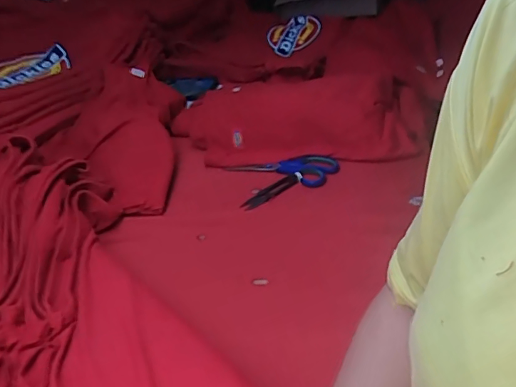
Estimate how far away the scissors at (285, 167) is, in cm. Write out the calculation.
Edges: (225, 169), (339, 169)
Real size across the view ≈ 18.5 cm
Apparent size = 339 - 225 = 114 px
Focal length ≈ 440 px
Distance from the camera = focal length × real size / apparent size = 440 × 18.5 / 114 = 71.4 cm
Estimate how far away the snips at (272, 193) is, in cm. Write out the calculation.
Edges: (241, 208), (298, 177)
Real size across the view ≈ 9.8 cm
Apparent size = √((298 - 241)² + (208 - 177)²) = 65 px
Distance from the camera = focal length × real size / apparent size = 440 × 9.8 / 65 = 66.3 cm
